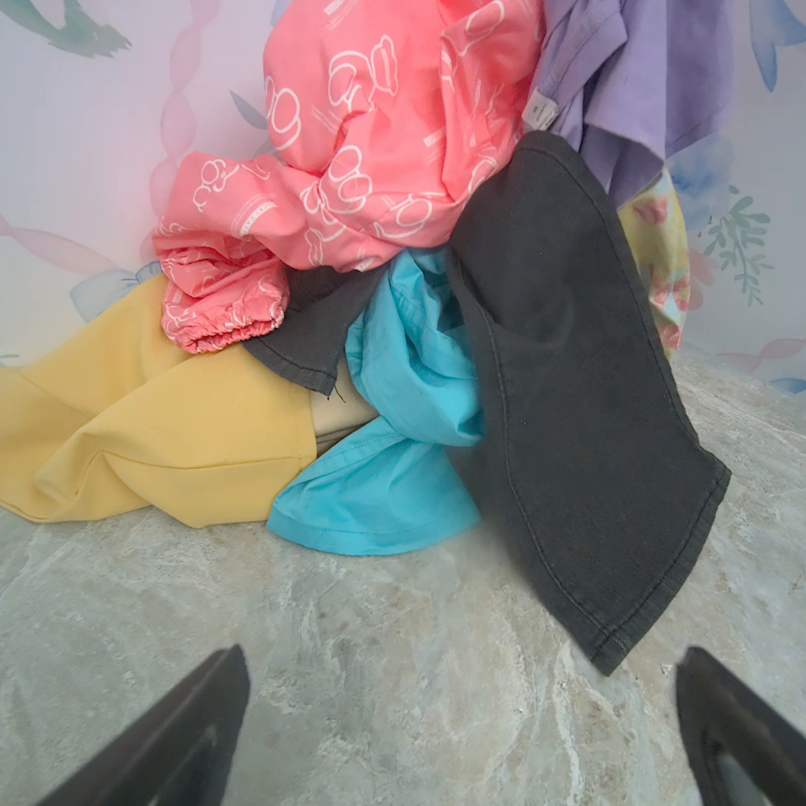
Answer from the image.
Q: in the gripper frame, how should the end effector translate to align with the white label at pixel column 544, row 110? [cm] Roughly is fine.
6 cm right / 12 cm up
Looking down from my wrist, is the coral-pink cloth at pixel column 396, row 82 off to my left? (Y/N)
Y
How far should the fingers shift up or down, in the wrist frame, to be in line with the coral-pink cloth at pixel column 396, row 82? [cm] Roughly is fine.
13 cm up
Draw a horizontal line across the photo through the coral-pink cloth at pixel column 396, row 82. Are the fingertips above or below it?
below
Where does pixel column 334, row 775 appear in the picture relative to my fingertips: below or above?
below
